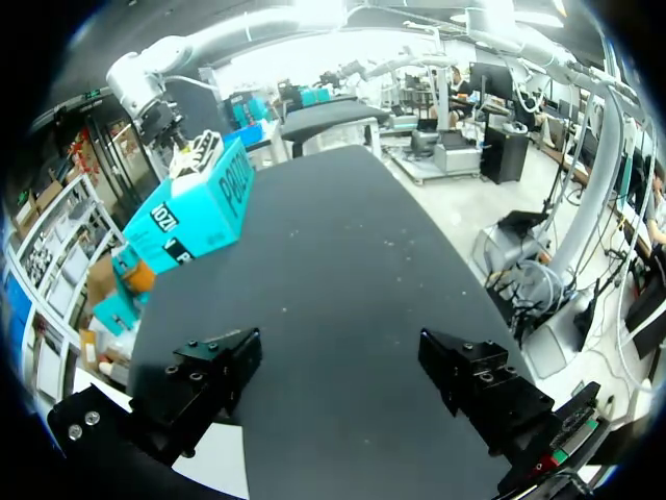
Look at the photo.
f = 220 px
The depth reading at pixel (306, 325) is 29 centimetres.
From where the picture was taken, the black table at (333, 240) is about 40 centimetres away.
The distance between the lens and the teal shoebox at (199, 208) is 37 centimetres.
